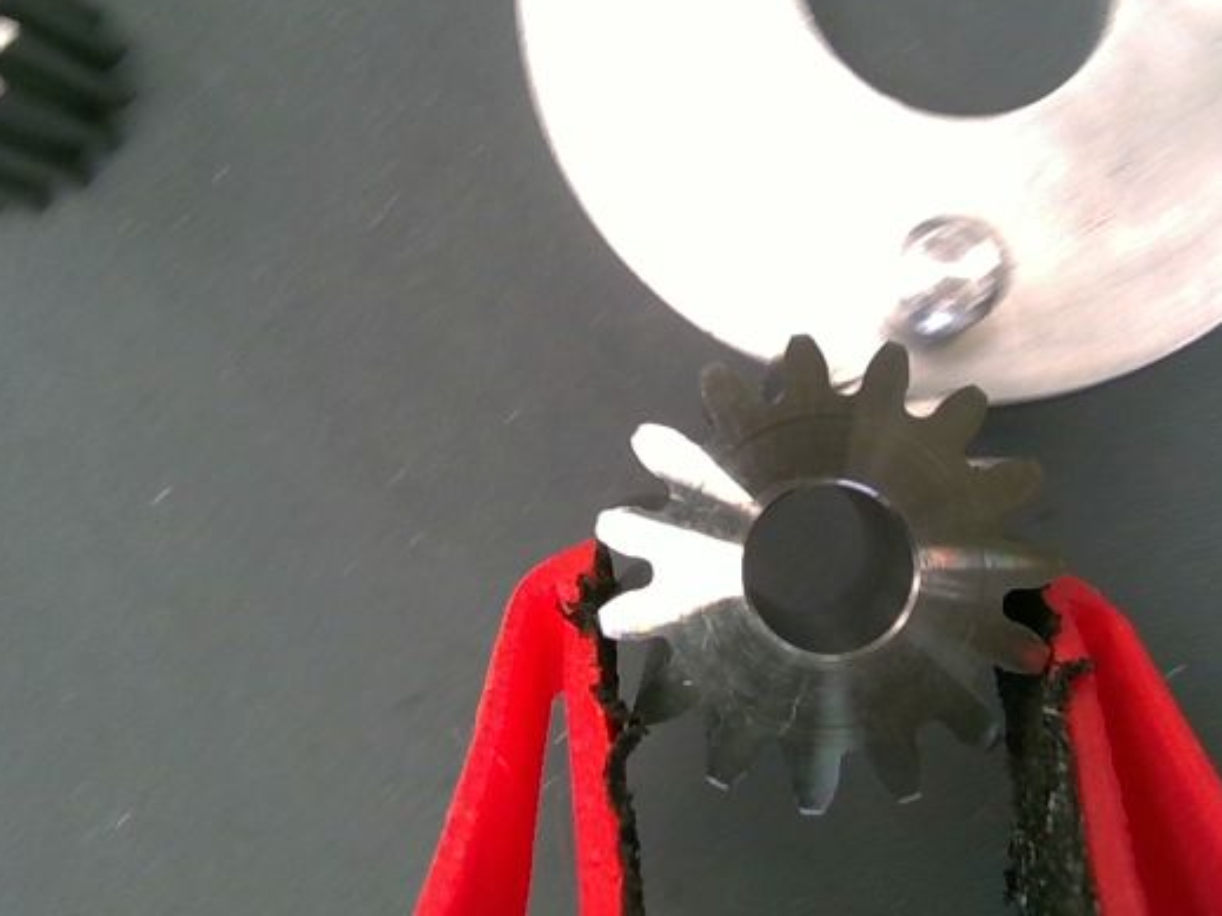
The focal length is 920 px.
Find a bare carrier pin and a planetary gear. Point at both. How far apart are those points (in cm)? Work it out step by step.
Bare carrier pin: pixel (950, 271), depth ≈ 13.5 cm
Planetary gear: pixel (834, 490), depth ≈ 8.1 cm
Gap in the image plane ≈ 3.4 cm
Depth gap = 13.5 - 8.1 = 5.4 cm
Total distance = √(gap in the image plane² + depth gap²) = √(3.4² + 5.4²) = 6.4 cm
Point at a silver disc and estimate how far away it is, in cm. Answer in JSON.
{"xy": [702, 142], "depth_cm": 13.9}
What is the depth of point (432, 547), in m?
0.14
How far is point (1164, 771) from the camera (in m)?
0.07
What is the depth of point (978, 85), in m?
0.14
